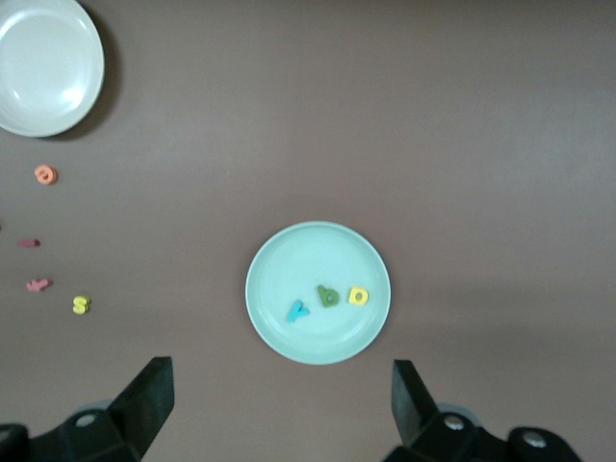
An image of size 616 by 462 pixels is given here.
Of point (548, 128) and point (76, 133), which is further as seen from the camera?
point (76, 133)

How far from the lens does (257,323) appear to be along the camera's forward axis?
1.692 feet

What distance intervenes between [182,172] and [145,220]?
0.089 m

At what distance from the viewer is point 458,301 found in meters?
0.520

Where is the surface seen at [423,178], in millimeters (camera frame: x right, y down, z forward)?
(154, -73, 506)

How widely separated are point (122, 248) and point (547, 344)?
0.621 m

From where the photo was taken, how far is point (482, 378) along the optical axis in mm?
528

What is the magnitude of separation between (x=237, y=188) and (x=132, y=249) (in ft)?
0.592

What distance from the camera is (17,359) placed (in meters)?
0.568

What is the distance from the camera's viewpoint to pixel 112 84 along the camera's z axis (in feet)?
1.699

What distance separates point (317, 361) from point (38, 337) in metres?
0.426

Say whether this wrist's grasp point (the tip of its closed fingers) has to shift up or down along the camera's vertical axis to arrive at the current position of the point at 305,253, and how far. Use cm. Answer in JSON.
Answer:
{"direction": "up", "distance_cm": 3.0}

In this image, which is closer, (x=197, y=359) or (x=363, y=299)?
(x=363, y=299)

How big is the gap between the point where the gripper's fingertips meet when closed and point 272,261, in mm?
360

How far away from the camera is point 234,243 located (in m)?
0.530

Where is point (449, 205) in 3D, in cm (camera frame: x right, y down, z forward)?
(19.0, -3.7, 50.7)

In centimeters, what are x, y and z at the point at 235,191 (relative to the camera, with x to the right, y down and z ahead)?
(-10.5, -5.8, 52.3)

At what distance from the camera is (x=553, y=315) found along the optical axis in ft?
1.684

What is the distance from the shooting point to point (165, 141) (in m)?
0.521

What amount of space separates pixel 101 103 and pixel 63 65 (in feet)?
0.236

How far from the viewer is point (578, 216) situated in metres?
0.499

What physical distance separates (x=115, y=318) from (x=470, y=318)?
516 millimetres

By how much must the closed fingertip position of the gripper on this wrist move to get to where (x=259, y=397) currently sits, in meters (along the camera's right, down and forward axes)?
(-0.065, 0.187, 0.388)

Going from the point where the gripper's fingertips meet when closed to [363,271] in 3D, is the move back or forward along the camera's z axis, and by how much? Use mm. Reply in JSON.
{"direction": "forward", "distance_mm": 354}

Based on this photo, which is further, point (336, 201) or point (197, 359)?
point (197, 359)
